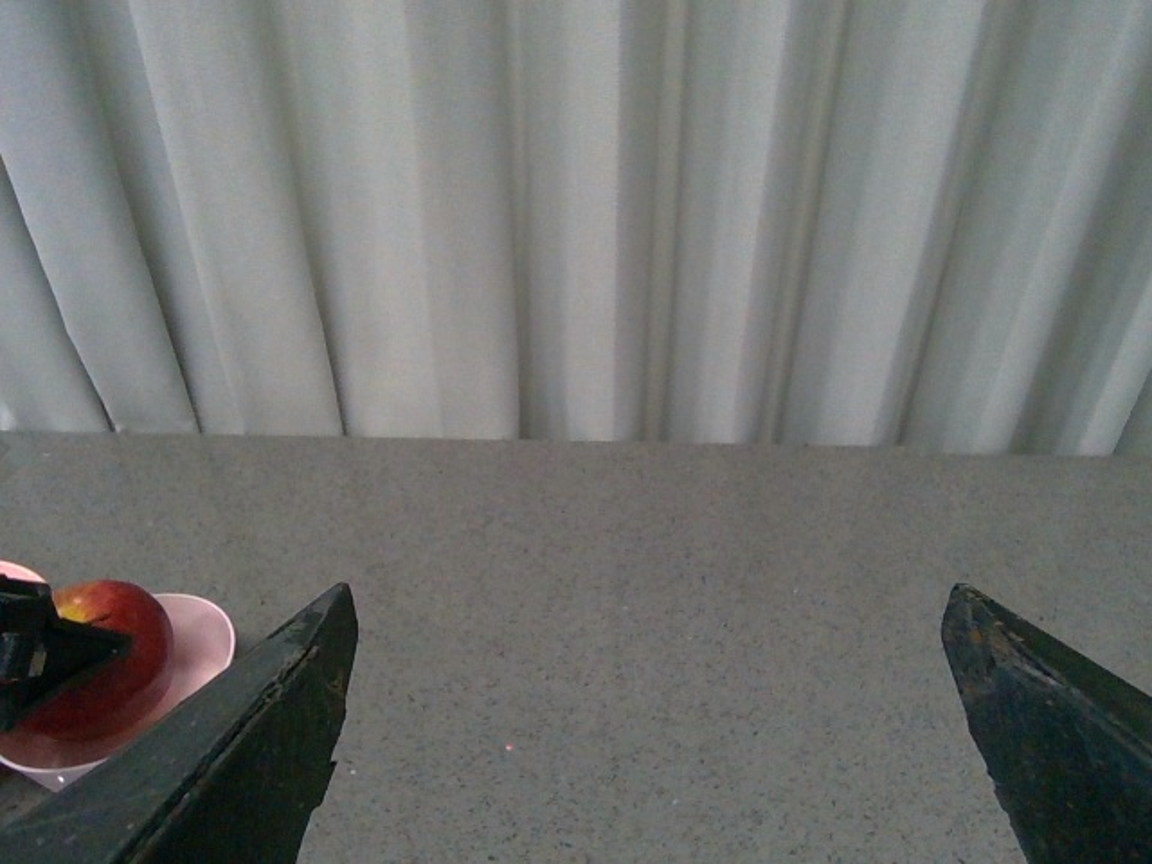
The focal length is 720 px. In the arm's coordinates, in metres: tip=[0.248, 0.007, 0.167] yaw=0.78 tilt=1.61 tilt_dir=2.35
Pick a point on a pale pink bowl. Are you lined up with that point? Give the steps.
Pale pink bowl: at (45, 760)
Spot straight below the gripper: below the image
Offset right in the image ≈ -0.282 m
Offset up in the image ≈ 0.163 m
Image right, in the arm's axes = (cos(yaw), sin(yaw)) = (cos(0.78), sin(0.78)) = (0.711, 0.703)
Image up, in the arm's axes = (-sin(yaw), cos(yaw)) = (-0.703, 0.711)
Move = offset right × image right + offset up × image up = -0.282 × (0.711, 0.703) + 0.163 × (-0.703, 0.711) = (-0.315, -0.082) m
Goal = tip + move = (0.248, 0.007) + (-0.315, -0.082) = (-0.067, -0.075) m
Length of the move = √((-0.315)² + (-0.082)²) = 0.325 m
Lined up (within 0.02 m)? 0.325 ≥ 0.02, so no
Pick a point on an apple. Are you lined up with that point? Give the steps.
Apple: at (101, 706)
Spot straight below the gripper: below the image
Offset right in the image ≈ -0.252 m
Offset up in the image ≈ 0.173 m
Image right, in the arm's axes = (cos(yaw), sin(yaw)) = (cos(0.78), sin(0.78)) = (0.711, 0.703)
Image up, in the arm's axes = (-sin(yaw), cos(yaw)) = (-0.703, 0.711)
Move = offset right × image right + offset up × image up = -0.252 × (0.711, 0.703) + 0.173 × (-0.703, 0.711) = (-0.301, -0.054) m
Goal = tip + move = (0.248, 0.007) + (-0.301, -0.054) = (-0.053, -0.047) m
Length of the move = √((-0.301)² + (-0.054)²) = 0.306 m
Lined up (within 0.02 m)? 0.306 ≥ 0.02, so no
